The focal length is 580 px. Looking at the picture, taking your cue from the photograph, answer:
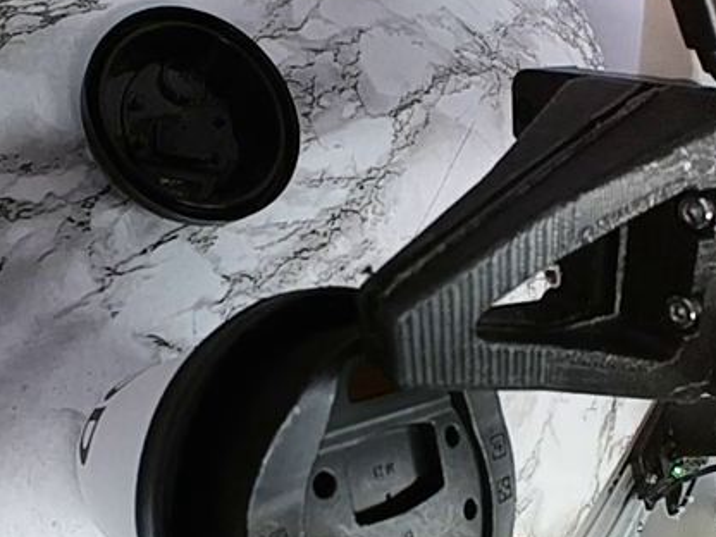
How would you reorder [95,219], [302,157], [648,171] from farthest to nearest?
[302,157] > [95,219] > [648,171]

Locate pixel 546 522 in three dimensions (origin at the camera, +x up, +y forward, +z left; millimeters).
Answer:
(-167, 343, -123)

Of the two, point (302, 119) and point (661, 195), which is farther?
point (302, 119)

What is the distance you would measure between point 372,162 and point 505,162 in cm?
19.4

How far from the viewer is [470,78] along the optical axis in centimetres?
37.6

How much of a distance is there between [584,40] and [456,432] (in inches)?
22.45

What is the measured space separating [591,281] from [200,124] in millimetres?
165

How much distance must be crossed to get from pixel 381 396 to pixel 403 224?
20.5 cm

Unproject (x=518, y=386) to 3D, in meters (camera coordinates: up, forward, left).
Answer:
(-0.021, 0.099, -0.028)

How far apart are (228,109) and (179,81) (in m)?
0.02

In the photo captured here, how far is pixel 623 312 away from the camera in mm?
116

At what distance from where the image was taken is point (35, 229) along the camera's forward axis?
0.18m

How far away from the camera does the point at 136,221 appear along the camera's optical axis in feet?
0.66

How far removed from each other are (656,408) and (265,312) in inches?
20.37

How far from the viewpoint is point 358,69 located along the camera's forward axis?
300 mm

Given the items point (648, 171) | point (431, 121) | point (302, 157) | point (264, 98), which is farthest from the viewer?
point (431, 121)

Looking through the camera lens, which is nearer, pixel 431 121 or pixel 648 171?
pixel 648 171

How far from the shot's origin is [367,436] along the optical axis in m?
0.10

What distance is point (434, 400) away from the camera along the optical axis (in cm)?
11.0

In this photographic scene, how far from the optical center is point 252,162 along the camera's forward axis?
8.96 inches

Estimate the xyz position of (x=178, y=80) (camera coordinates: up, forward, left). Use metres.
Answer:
(0.076, 0.219, 0.073)

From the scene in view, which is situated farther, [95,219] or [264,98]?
[264,98]

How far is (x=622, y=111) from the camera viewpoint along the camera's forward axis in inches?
3.98
